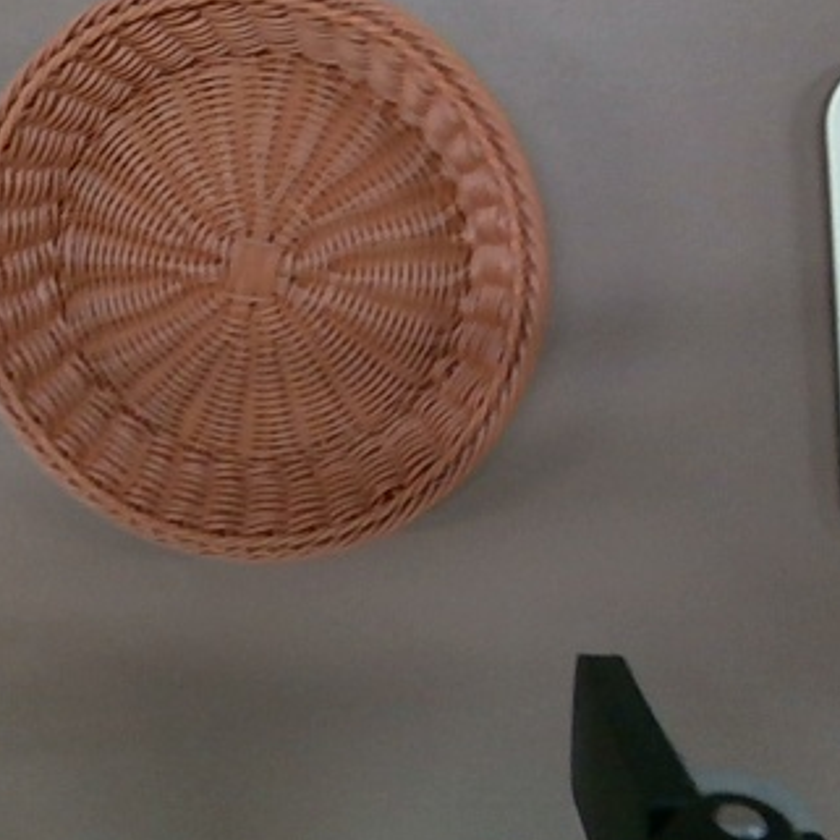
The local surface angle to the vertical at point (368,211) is 89°.
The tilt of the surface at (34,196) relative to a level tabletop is 58°.
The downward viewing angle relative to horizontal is 74°.
